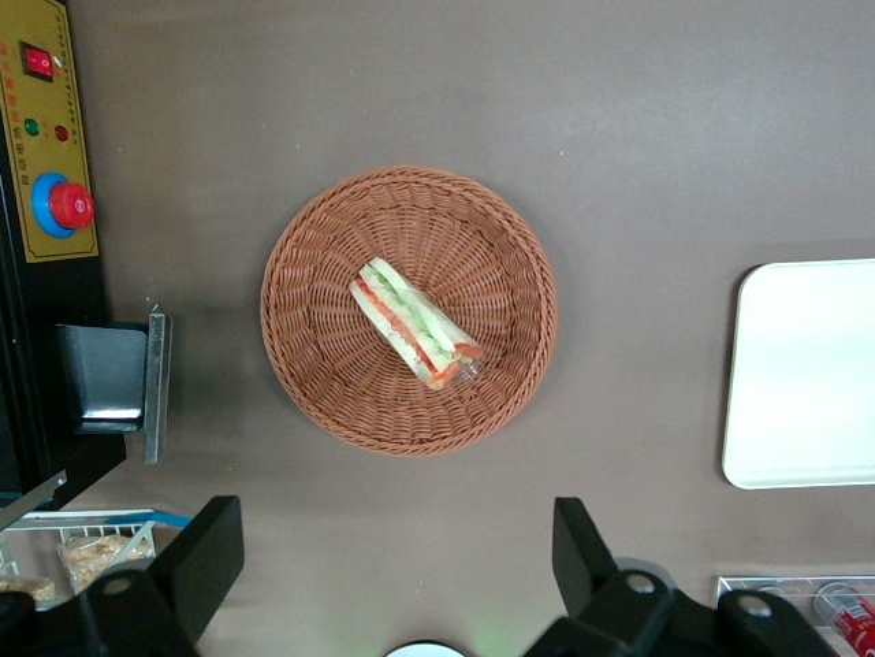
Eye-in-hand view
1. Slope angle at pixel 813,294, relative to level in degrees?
1
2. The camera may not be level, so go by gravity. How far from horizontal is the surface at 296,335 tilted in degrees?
57
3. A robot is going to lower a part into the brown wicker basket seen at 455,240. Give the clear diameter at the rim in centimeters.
27.3
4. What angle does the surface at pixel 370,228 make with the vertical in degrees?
90
